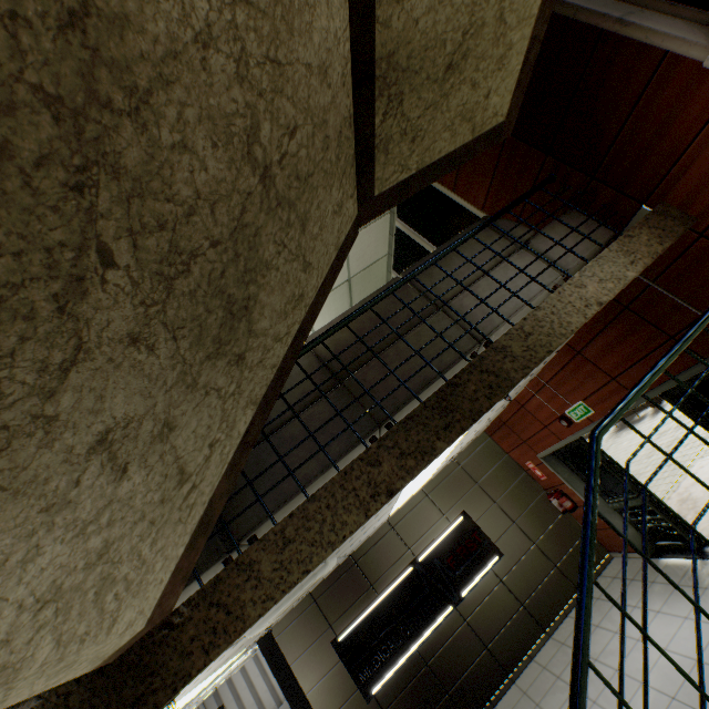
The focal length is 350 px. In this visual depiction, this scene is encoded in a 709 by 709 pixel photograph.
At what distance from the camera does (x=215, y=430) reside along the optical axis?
1752 millimetres

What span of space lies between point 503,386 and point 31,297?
2261mm

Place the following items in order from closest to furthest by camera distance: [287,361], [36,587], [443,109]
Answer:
[36,587] → [287,361] → [443,109]

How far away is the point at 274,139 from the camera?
153 centimetres

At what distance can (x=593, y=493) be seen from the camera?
190 cm

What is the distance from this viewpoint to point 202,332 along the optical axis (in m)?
1.44

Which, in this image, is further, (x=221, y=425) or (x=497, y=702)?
(x=497, y=702)

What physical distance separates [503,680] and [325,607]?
3.32 m

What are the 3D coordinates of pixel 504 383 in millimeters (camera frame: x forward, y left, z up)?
(2279, -965, -189)

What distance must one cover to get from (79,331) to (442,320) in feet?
8.20

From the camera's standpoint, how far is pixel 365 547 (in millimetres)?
7227

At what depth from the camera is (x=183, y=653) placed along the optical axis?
169 centimetres

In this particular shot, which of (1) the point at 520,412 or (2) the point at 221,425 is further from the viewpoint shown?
(1) the point at 520,412

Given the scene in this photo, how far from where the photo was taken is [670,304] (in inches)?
135

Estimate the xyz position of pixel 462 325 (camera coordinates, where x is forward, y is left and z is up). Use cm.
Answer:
(293, -89, 24)

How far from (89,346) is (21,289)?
228 mm

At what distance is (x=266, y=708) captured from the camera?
1505 cm

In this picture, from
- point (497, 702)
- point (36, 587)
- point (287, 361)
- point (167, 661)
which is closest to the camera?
point (36, 587)

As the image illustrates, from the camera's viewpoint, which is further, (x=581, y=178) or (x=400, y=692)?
(x=400, y=692)

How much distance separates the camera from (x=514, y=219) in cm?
427

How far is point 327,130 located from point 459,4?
132cm

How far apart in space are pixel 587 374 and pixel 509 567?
4467mm

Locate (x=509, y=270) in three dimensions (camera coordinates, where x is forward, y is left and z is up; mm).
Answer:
(3168, -1381, 747)
